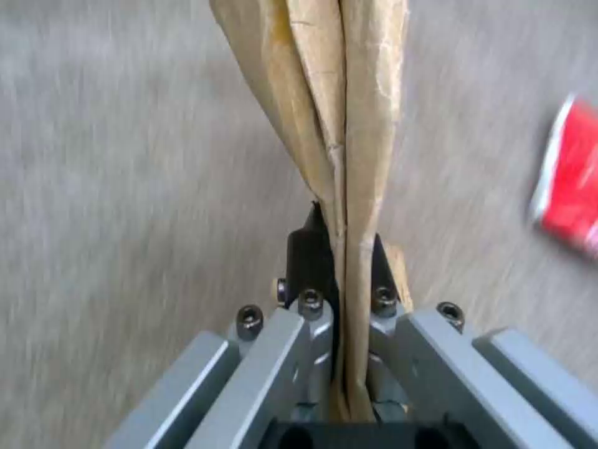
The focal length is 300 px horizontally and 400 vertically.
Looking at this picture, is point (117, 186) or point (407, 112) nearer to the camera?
point (117, 186)

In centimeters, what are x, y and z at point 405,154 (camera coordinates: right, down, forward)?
(7.7, -3.8, 21.9)

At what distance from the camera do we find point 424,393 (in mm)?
76

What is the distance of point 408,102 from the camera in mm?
243

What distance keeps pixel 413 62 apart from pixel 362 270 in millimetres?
224

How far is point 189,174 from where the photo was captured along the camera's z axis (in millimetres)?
162

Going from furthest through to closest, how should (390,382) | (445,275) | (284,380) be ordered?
(445,275), (390,382), (284,380)

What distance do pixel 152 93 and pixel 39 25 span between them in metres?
0.065

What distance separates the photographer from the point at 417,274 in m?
0.184

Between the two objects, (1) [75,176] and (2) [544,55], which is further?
(2) [544,55]

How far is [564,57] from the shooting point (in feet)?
1.219

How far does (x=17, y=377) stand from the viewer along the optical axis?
0.111 m

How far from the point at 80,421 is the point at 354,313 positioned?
0.105 meters

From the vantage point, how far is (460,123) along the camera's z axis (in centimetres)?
25.5

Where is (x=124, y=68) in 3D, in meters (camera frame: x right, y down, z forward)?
(-0.100, -0.068, 0.173)

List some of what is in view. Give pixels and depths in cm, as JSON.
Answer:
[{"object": "red packet", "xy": [570, 188], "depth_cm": 24.0}, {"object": "squeezed paper", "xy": [346, 156], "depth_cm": 9.4}]

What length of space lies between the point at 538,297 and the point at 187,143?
242 mm

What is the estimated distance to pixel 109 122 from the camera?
15.8 cm
